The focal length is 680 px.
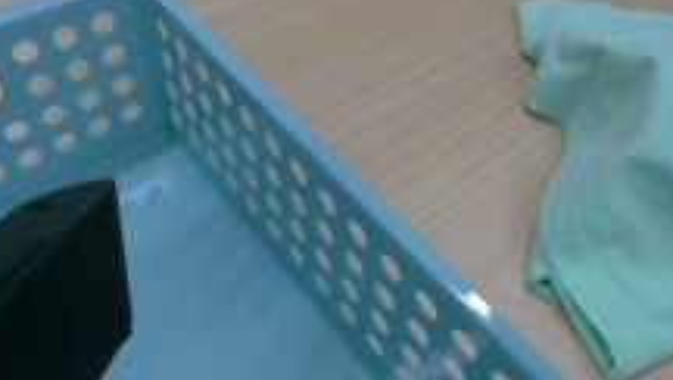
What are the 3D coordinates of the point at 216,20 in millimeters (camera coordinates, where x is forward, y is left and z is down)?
(378, 66, -95)

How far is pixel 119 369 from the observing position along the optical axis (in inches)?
9.76

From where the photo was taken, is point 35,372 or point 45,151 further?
point 45,151

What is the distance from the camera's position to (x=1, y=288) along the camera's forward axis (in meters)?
0.070

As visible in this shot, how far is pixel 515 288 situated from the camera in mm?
272

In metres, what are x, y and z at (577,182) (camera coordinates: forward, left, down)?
(0.269, -0.098, -0.003)

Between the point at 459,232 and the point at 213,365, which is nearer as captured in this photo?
the point at 213,365

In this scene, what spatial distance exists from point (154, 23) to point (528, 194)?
0.175 m

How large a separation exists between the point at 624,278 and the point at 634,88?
80 millimetres

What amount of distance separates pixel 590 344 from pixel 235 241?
0.475ft

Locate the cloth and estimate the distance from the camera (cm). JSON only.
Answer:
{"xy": [646, 163], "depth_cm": 24.9}

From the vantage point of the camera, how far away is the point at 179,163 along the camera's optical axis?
0.307m

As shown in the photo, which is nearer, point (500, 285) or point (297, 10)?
point (500, 285)

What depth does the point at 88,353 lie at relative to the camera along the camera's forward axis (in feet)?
0.287

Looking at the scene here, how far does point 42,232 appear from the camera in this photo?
0.079 meters

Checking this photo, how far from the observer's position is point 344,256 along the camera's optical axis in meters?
0.219

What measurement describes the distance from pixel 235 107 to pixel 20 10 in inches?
3.43

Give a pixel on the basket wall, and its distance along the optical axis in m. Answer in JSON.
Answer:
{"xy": [338, 235], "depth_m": 0.216}

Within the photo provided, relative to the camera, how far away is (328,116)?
0.331 metres
